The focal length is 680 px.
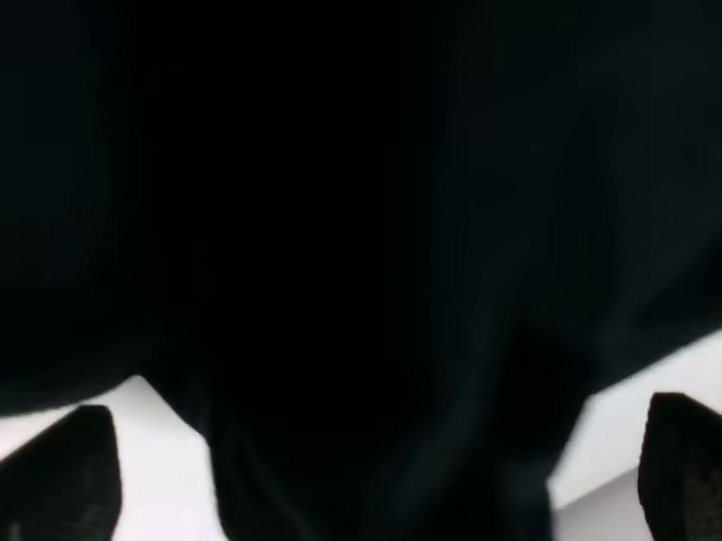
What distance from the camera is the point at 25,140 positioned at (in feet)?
0.319

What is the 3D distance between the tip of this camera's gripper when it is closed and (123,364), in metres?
0.061

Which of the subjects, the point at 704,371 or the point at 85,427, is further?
the point at 704,371

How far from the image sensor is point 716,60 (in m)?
0.134

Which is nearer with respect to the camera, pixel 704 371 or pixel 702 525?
pixel 702 525

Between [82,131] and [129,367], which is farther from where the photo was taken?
[129,367]

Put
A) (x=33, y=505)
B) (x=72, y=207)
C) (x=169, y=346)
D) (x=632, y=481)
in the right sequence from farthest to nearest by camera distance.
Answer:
(x=632, y=481) > (x=169, y=346) > (x=72, y=207) > (x=33, y=505)

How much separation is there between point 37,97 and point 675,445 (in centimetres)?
10.7

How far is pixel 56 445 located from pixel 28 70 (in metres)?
0.052

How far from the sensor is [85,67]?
0.300 feet

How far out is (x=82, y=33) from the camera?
88 mm

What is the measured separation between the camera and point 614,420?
318mm

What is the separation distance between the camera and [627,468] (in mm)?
414

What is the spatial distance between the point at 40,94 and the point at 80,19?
0.013 meters

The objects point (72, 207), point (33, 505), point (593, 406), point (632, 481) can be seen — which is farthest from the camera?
point (632, 481)

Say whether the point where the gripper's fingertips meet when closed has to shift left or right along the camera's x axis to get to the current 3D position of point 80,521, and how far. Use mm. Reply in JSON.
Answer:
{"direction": "left", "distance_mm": 46}

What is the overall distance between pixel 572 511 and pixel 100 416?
42.1 cm

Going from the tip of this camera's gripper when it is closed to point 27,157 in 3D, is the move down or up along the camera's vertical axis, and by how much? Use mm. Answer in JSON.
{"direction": "up", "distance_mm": 48}

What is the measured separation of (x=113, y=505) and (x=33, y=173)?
5.5cm

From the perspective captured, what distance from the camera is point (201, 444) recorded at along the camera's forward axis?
0.194 meters

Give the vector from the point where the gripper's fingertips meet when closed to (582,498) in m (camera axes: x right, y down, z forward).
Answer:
(0.144, 0.119, 0.337)

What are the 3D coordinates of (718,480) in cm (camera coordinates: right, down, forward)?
(5.1, 2.9, 9.8)

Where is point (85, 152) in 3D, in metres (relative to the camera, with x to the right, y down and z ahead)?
(-0.041, -0.018, 0.102)

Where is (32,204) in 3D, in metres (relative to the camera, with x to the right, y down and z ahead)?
(-0.051, -0.011, 0.107)

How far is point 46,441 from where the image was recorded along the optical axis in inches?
3.96

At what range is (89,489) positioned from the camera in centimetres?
10.4
